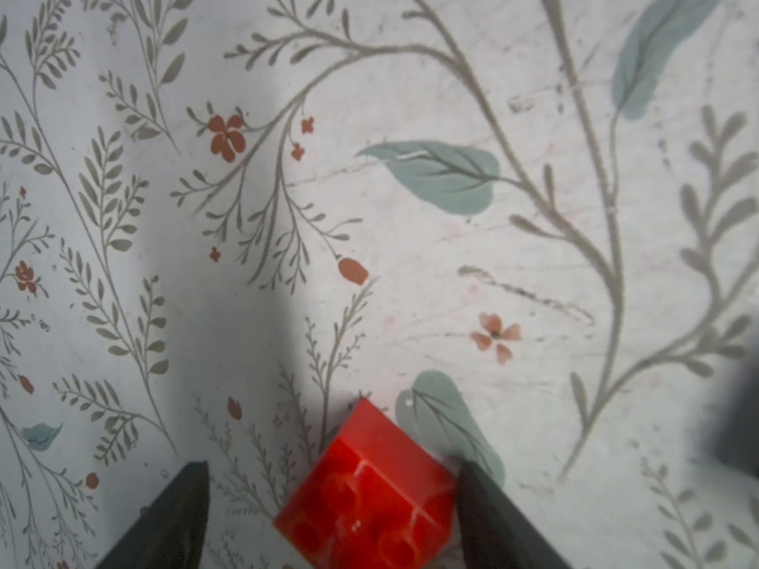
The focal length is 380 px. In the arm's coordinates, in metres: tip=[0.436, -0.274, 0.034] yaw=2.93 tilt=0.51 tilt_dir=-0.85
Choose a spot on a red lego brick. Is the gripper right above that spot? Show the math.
Red lego brick: pixel (367, 520)
Going straight down, the gripper lands at: (328, 479)
Error right in the image ≈ 0.012 m
Error up in the image ≈ -0.004 m
Image right, in the arm's axes = (cos(yaw), sin(yaw)) = (cos(2.93), sin(2.93)) = (-0.978, 0.210)
Image up, in the arm's axes = (-sin(yaw), cos(yaw)) = (-0.210, -0.978)
Move = error right × image right + error up × image up = 0.012 × (-0.978, 0.210) + (-0.004) × (-0.210, -0.978) = (-0.011, 0.006) m
New position = tip + move = (0.436, -0.274) + (-0.011, 0.006) = (0.425, -0.268) m
Distance to move = √((-0.011)² + 0.006²) = 0.013 m
Lined up (within 0.02 m)? 0.013 < 0.02, so yes
